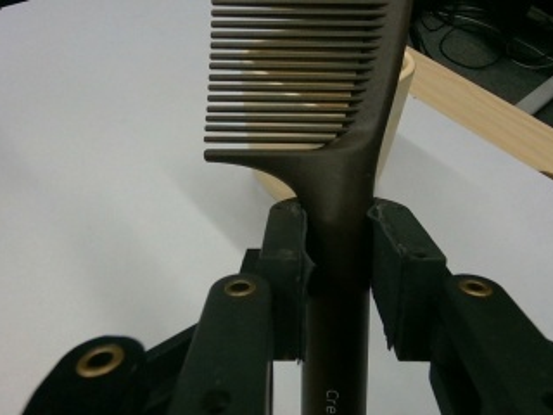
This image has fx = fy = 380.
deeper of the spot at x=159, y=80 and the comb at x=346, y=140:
spot at x=159, y=80
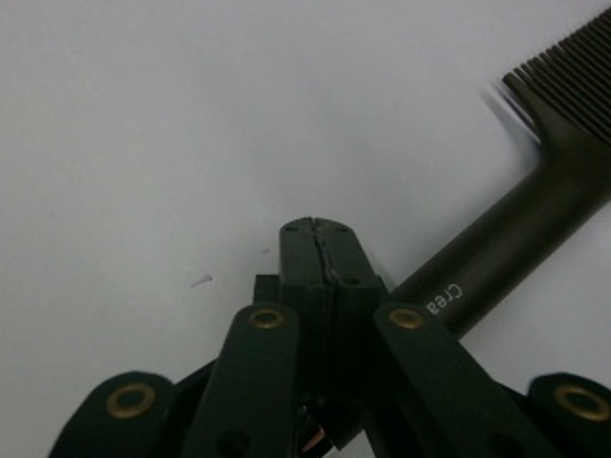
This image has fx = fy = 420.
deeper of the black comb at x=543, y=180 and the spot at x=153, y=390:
black comb at x=543, y=180
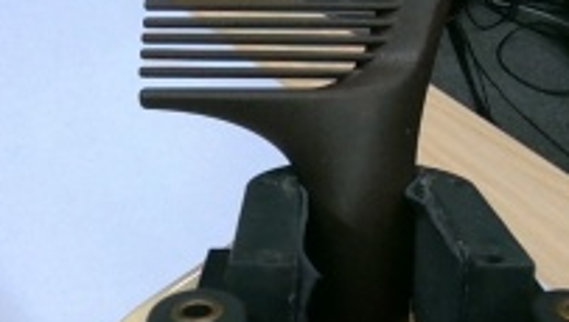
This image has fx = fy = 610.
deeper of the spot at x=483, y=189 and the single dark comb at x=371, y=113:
spot at x=483, y=189
